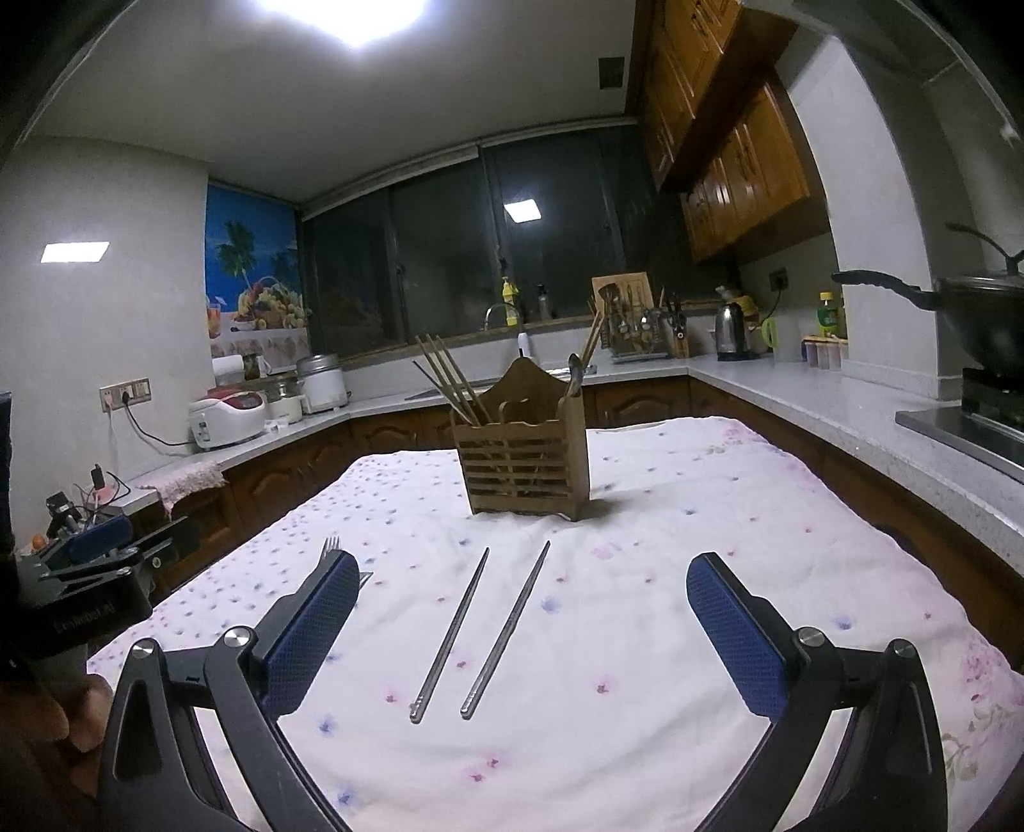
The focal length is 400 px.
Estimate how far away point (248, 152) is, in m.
1.277
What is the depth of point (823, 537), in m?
0.278
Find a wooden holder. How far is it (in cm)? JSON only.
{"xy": [524, 463], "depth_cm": 45.4}
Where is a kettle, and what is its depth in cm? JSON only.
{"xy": [730, 328], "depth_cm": 131.7}
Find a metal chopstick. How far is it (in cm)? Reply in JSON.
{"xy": [478, 688], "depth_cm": 21.5}
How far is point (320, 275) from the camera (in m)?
2.268
